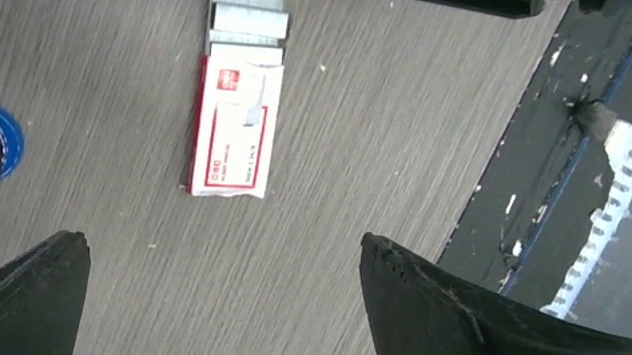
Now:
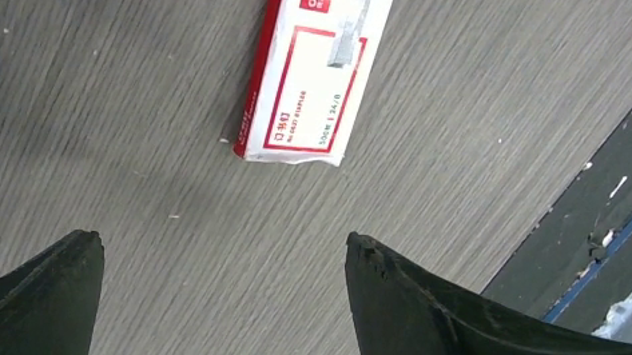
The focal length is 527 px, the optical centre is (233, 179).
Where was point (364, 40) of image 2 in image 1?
[265, 107]
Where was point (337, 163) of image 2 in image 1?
[261, 195]
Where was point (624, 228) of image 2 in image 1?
[529, 239]
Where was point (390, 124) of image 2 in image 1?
[305, 166]
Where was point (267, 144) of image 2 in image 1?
[207, 183]
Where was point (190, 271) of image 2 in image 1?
[169, 290]
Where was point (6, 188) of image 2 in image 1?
[31, 230]
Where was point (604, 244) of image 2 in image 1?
[515, 254]
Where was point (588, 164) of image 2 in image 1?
[478, 187]
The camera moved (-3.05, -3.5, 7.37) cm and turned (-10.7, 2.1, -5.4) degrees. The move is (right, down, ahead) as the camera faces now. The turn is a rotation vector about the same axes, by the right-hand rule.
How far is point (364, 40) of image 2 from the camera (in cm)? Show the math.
In image 1: (265, 107)
Lens distortion: small
With the camera's turn undone = (265, 107) rotated by (10.7, -2.1, 5.4) degrees = (258, 6)
Disparity in x = 258 − 364 = -106 px
Pixels from centre = 258 − 233 = 25 px
Depth = (focal length × move right − pixels from centre × move ahead) ÷ disparity = (527 × (-3.05) − 25 × 7.37) ÷ (-106) = (-1607.35 − 184.25) ÷ (-106) = -1791.6 ÷ (-106) = 16.9 cm
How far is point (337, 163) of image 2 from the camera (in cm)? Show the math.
In image 1: (261, 195)
Lens distortion: small
With the camera's turn undone = (261, 195) rotated by (10.7, -2.1, 5.4) degrees = (245, 98)
Disparity in x = 245 − 337 = -92 px
Pixels from centre = 245 − 233 = 12 px
Depth = (focal length × move right − pixels from centre × move ahead) ÷ disparity = (527 × (-3.05) − 12 × 7.37) ÷ (-92) = (-1607.35 − 88.44) ÷ (-92) = -1695.79 ÷ (-92) = 18.4 cm
